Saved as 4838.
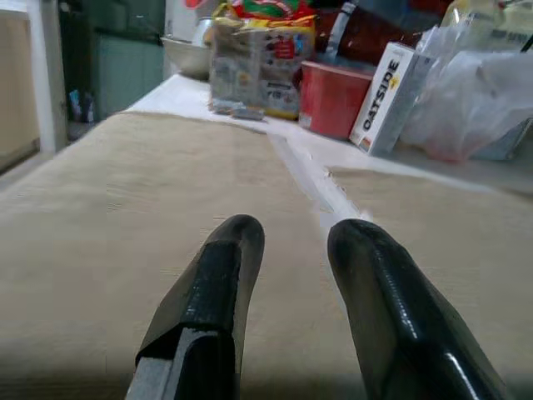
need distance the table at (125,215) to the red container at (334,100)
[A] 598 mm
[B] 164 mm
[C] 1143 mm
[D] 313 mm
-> D
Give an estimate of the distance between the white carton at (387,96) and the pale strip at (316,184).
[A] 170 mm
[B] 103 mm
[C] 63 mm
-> A
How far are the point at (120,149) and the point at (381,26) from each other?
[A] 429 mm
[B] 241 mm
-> A
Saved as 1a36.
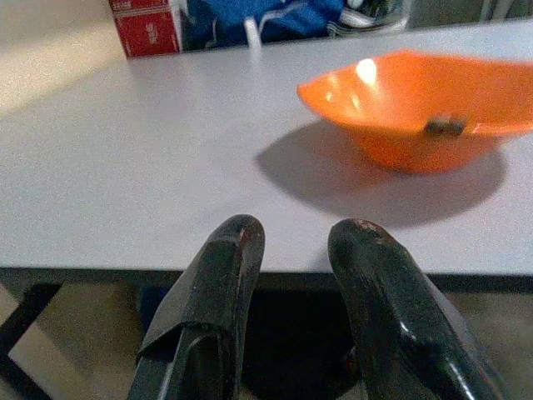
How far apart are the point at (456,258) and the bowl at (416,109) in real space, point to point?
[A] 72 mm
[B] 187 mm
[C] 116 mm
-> B
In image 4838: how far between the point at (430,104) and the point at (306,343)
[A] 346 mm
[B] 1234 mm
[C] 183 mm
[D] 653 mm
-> A
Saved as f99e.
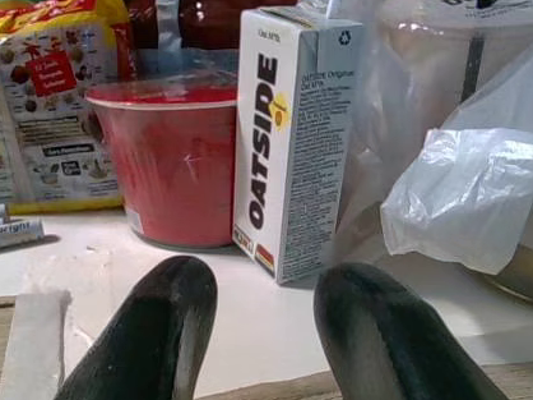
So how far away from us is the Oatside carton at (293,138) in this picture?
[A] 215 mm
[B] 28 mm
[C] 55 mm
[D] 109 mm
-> A
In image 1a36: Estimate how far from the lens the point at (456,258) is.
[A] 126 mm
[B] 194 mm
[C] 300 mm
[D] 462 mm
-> B
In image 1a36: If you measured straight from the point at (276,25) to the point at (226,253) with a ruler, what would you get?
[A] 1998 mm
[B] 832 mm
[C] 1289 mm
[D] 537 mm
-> B
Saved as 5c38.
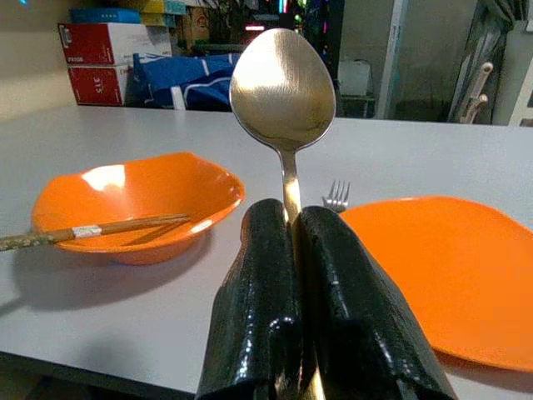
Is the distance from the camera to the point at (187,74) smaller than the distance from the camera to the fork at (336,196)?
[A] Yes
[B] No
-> B
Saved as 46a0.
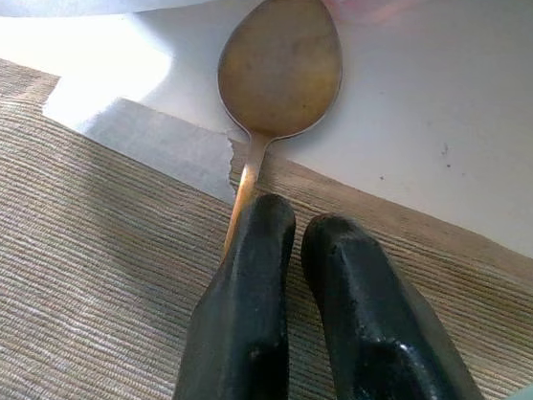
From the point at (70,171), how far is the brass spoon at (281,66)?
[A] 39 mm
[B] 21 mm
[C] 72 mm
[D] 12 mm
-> C
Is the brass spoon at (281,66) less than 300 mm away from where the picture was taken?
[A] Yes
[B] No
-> A
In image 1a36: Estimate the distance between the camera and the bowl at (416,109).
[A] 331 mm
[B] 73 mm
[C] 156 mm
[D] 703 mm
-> A
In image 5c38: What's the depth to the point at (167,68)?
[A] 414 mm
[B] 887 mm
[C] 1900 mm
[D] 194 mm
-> B
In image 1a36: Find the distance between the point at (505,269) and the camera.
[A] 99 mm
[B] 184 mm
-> B
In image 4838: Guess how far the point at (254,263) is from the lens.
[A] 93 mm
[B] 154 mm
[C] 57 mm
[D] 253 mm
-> A
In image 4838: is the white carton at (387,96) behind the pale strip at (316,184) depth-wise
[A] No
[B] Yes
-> B
